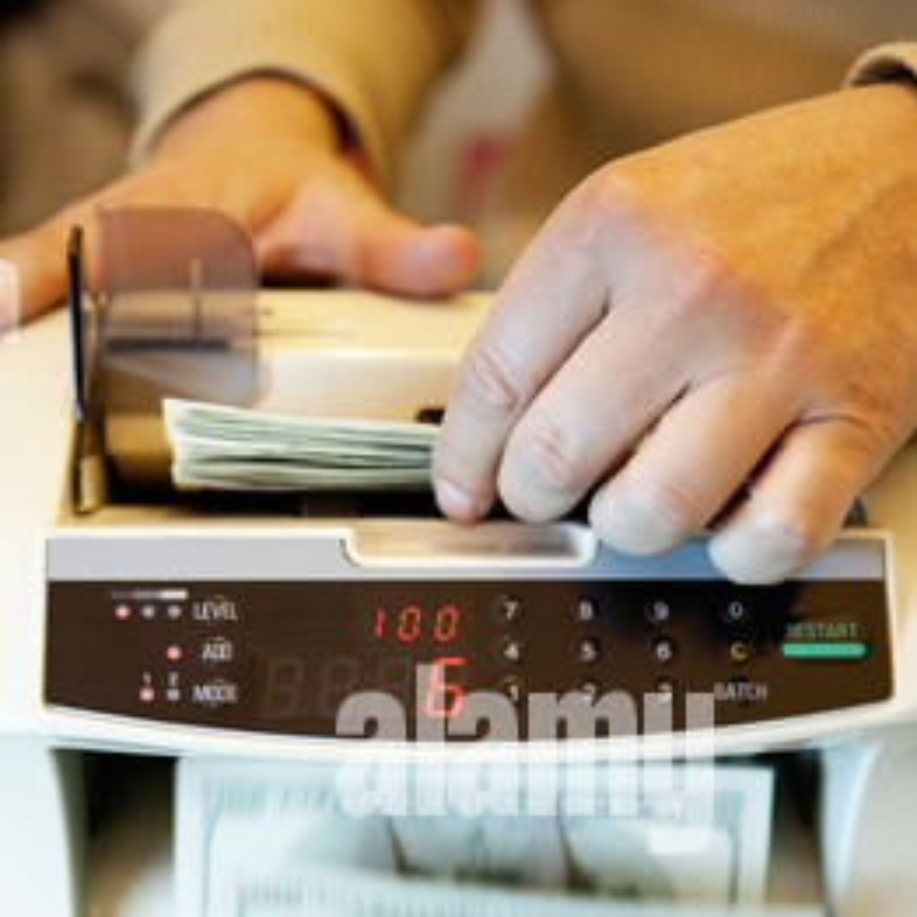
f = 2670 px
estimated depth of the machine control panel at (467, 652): 64.6 cm
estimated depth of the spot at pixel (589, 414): 63.6 cm
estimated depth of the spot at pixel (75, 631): 64.2 cm
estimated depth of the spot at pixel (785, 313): 64.1 cm
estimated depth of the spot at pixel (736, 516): 64.1 cm
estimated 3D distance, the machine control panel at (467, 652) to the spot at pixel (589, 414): 6.4 cm
